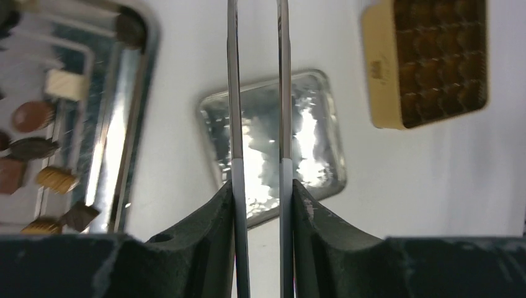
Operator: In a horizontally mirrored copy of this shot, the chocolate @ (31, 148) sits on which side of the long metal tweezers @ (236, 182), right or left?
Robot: right
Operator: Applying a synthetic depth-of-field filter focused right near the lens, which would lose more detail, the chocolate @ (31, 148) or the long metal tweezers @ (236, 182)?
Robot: the chocolate
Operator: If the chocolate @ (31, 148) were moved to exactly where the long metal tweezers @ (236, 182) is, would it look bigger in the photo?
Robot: yes
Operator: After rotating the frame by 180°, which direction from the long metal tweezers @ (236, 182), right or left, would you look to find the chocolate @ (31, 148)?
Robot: right
